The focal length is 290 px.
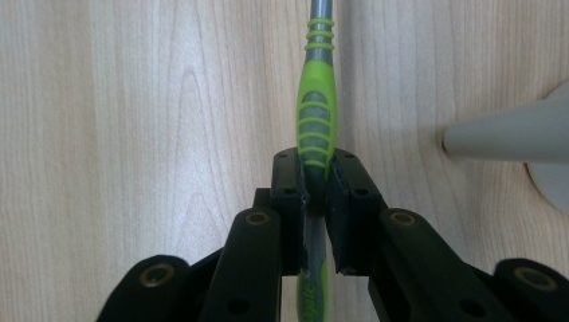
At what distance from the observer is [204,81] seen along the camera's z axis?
0.139m

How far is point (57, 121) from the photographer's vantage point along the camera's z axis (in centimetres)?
13.9

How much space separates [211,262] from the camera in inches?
2.64

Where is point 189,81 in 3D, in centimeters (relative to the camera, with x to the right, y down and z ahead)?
(-4.5, -3.8, 13.9)

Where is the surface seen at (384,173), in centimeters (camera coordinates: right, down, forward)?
(4.8, 0.6, 14.0)

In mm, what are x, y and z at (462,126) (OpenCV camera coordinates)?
(75, -14, 123)

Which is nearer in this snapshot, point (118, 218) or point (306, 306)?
point (306, 306)

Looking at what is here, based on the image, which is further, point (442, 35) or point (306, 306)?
point (442, 35)

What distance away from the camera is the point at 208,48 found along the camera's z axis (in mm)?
138

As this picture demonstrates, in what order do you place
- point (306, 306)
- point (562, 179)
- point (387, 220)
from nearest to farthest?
point (387, 220) → point (306, 306) → point (562, 179)

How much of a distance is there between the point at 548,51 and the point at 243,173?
0.157m

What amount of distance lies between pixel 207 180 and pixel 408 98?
0.104m

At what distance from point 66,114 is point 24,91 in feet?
0.073

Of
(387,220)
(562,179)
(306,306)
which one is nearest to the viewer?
(387,220)

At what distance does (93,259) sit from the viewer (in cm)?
14.0

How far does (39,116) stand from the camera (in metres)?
0.139

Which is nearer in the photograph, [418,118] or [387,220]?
[387,220]

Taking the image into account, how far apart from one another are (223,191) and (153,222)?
3.7 centimetres

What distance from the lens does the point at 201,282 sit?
6.4cm

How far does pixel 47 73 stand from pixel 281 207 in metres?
0.140

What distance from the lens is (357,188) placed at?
7.4 centimetres

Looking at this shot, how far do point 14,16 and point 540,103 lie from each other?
21.7 cm

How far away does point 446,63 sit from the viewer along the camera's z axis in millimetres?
139
